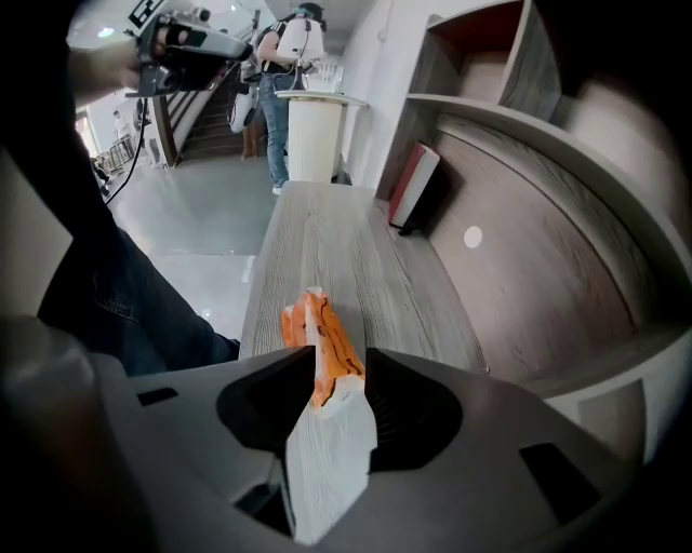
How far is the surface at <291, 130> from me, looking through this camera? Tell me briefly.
Looking through the camera, the surface at <291, 130> is about 0.725 m away.
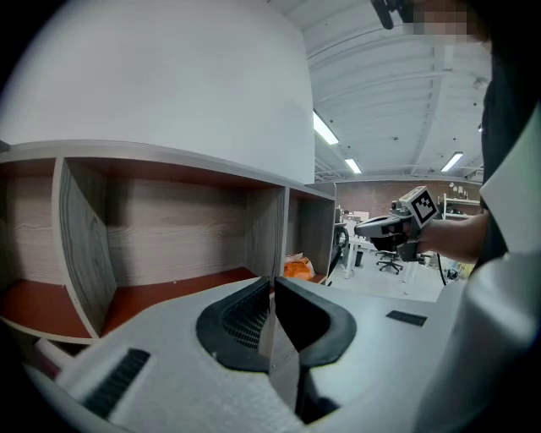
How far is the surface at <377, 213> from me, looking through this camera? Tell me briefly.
Looking through the camera, the surface at <377, 213> is about 3.771 m away.
